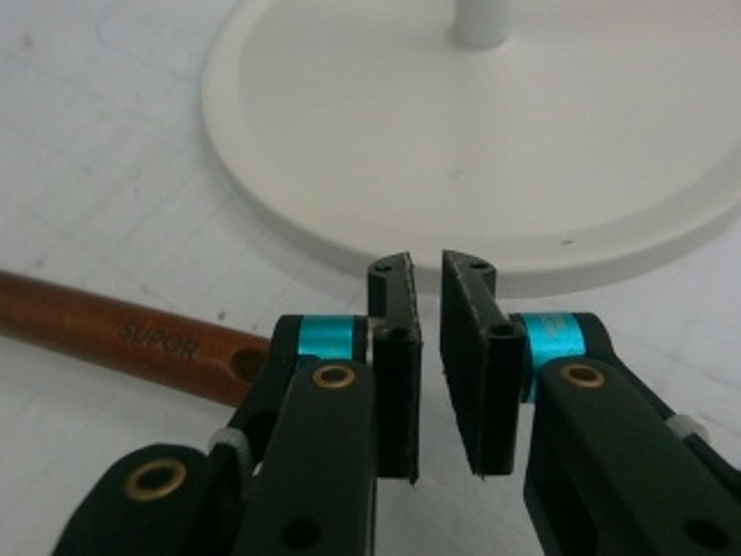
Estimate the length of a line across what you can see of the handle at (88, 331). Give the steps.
Physical size: about 1.7 cm
Opposite edges: (82, 358), (98, 295)
Apparent size = sqrt((98 - 82)^2 + (358 - 295)^2) = 65 px
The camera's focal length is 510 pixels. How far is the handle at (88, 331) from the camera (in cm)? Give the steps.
Distance from the camera = focal length * physical size / apparent size = 510 * 1.7 / 65 = 13.3 cm
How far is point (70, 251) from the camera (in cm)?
16.3
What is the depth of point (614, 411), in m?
0.060
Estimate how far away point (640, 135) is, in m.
0.150
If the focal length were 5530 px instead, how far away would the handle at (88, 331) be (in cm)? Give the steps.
Distance from the camera = focal length * physical size / apparent size = 5530 * 1.7 / 65 = 144.6 cm
